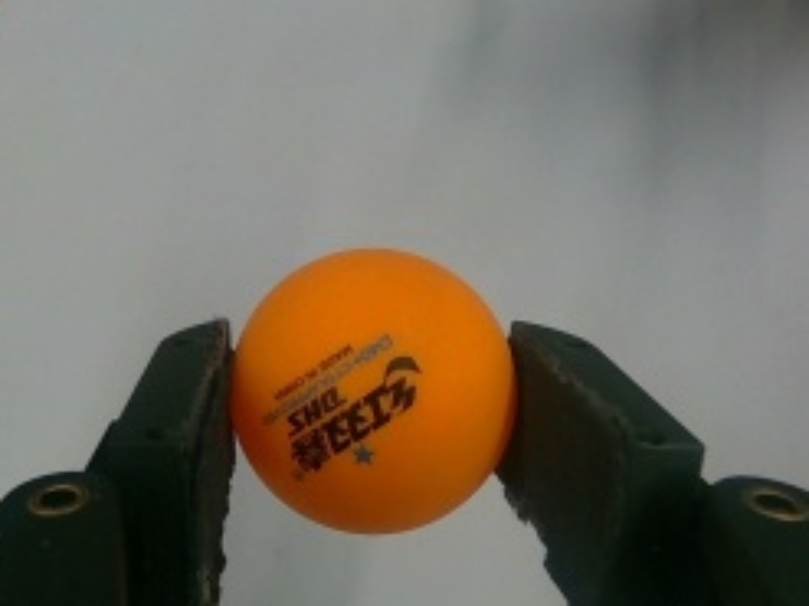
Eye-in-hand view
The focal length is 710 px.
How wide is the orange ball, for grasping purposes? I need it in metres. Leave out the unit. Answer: 0.03
